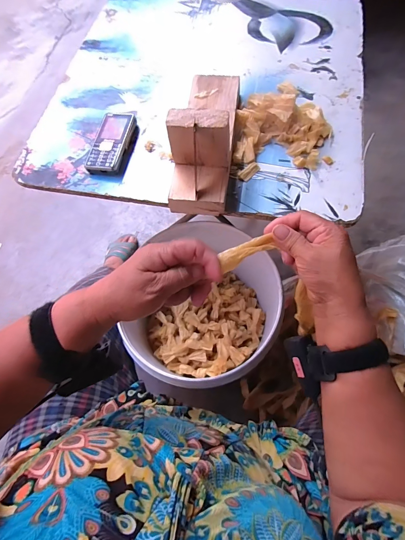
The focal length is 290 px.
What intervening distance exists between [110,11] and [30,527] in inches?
35.27

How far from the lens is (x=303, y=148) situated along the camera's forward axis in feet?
1.513

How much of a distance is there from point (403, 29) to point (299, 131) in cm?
162.1

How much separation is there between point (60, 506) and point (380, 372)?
0.924 feet

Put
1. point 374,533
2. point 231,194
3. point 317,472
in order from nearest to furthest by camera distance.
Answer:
point 374,533 < point 317,472 < point 231,194

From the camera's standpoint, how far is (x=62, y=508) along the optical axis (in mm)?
204

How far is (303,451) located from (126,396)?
0.275 m

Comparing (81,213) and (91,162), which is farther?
(81,213)

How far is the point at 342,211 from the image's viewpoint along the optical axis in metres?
0.420

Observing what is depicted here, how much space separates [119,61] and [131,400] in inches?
25.73

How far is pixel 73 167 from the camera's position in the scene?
1.666 feet

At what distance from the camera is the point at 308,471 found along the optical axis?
0.345m

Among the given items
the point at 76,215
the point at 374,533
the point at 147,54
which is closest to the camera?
the point at 374,533

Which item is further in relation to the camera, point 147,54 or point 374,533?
point 147,54

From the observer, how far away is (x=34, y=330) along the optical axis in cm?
27.4

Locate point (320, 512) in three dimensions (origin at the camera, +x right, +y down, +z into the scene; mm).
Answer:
(131, 269, 317)

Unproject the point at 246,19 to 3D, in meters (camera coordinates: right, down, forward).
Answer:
(0.097, -0.550, 0.622)

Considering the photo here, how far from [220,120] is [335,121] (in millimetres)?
248

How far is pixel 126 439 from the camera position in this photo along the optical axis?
0.931ft

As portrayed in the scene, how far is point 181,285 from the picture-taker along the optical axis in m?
0.281

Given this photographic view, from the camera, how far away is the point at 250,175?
0.460m

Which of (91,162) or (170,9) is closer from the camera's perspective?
(91,162)

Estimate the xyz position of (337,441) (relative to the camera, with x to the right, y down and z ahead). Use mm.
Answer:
(135, 171, 284)
